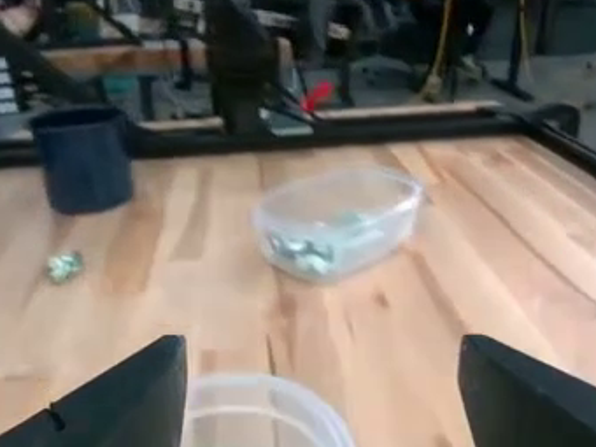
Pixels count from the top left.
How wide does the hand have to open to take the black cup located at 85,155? 8.1 centimetres
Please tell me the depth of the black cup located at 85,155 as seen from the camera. 54.2 centimetres
